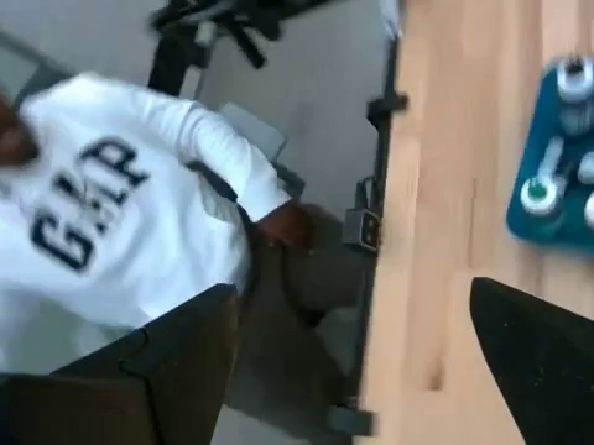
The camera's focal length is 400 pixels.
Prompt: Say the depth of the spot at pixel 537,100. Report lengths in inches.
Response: around 17in

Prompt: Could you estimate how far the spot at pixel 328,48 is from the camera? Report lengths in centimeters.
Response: around 170cm

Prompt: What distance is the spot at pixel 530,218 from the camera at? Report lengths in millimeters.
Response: around 380mm

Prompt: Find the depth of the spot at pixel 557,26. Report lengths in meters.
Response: around 0.45m

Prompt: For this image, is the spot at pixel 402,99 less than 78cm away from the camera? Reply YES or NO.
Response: YES

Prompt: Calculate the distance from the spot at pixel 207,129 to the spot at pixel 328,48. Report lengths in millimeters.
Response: around 1199mm

